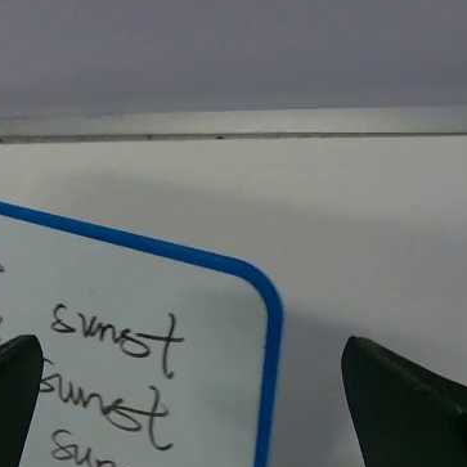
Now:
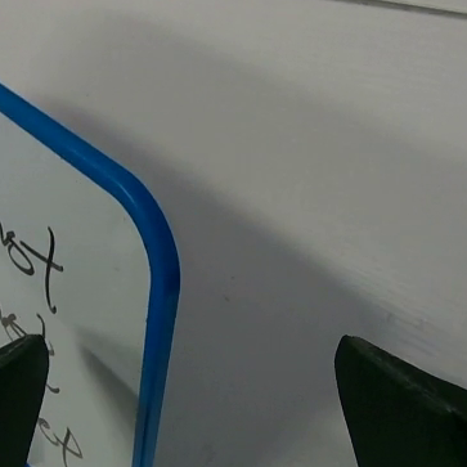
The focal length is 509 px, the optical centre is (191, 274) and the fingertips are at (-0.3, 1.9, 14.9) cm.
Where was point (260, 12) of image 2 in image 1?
[202, 154]
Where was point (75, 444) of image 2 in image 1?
out of view
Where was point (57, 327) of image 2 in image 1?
[173, 389]
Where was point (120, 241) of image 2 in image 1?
[240, 301]
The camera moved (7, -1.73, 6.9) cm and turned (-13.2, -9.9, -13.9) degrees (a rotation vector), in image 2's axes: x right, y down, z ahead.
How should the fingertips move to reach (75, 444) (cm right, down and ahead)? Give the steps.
In image 1: out of view, so can't triangulate
Depth ≈ 19.7 cm
Right of the camera = (x − centre x) × depth / focal length = (75 − 191) × 19.7 / 509 = -4.5 cm
Down from the camera = (y − centre y) × depth / focal length = (444 − 274) × 19.7 / 509 = 6.6 cm
Offset = (right, down, depth) − fingertips = (-4.5, 6.6, 19.7) − (-0.3, 1.9, 14.9) = (-4.2, 4.7, 4.8) cm
Between the fingers? no
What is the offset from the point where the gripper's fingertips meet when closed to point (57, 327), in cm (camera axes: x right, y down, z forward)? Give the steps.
In image 1: (173, 389)
Lens distortion: small
With the camera's turn undone = (173, 389) rotated by (13.2, 9.9, 13.9) degrees = (248, 274)
Disparity in x = 248 − 57 = 191 px
Pixels from centre = 248 − 191 = 57 px
Depth = (focal length × move right − pixels from centre × move ahead) / disparity = (509 × 7 − 57 × 6.9) / 191 = (3563 − 393.3) / 191 = 3169.7 / 191 = 16.6 cm
Right of the camera = (x − centre x) × depth / focal length = (57 − 191) × 16.6 / 509 = -4.4 cm
Down from the camera = (y − centre y) × depth / focal length = (327 − 274) × 16.6 / 509 = 1.7 cm
Offset = (right, down, depth) − fingertips = (-4.4, 1.7, 16.6) − (-0.3, 1.9, 14.9) = (-4.1, -0.2, 1.7) cm
Between the fingers? maybe
